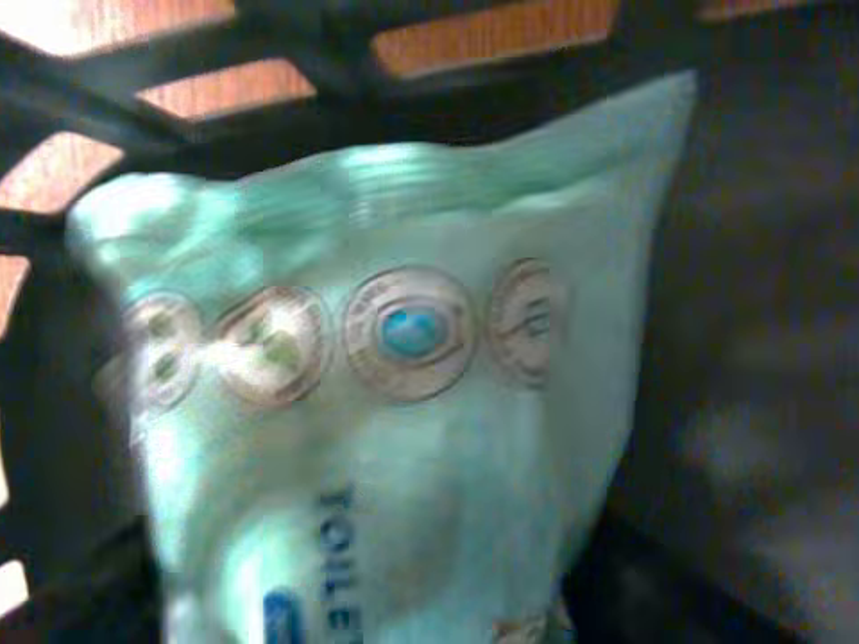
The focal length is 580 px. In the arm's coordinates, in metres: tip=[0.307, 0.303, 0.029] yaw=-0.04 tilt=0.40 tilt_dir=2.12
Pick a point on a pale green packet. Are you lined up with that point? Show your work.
Pale green packet: pixel (378, 430)
Spot straight below the gripper: (374, 529)
Offset right in the image ≈ 0.006 m
Offset up in the image ≈ 0.024 m
Image right, in the arm's axes = (cos(yaw), sin(yaw)) = (cos(-0.04), sin(-0.04)) = (0.999, -0.040)
Image up, in the arm's axes = (-sin(yaw), cos(yaw)) = (0.040, 0.999)
Move = offset right × image right + offset up × image up = 0.006 × (0.999, -0.040) + 0.024 × (0.040, 0.999) = (0.007, 0.024) m
Target = tip + move = (0.307, 0.303) + (0.007, 0.024) = (0.314, 0.327) m
Length of the move = √(0.007² + 0.024²) = 0.025 m
Lined up (within 0.02 m)? 0.025 ≥ 0.02, so no
